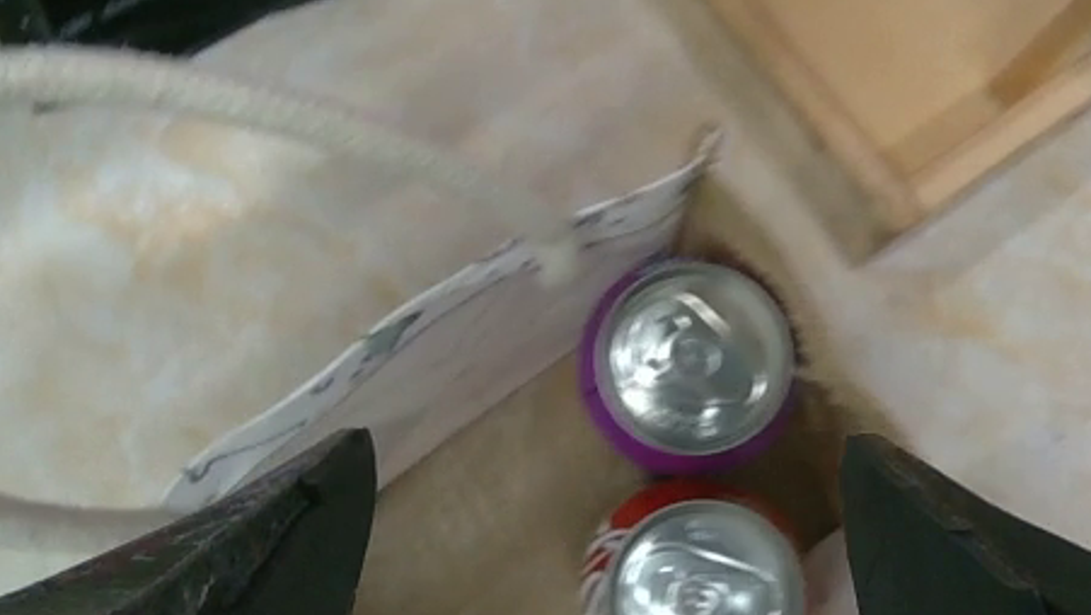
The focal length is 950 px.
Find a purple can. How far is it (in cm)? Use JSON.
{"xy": [690, 357], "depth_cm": 26.7}
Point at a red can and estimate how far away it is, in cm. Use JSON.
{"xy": [700, 604], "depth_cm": 25.5}
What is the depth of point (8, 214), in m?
0.376
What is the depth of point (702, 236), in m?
0.281
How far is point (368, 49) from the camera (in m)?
0.397
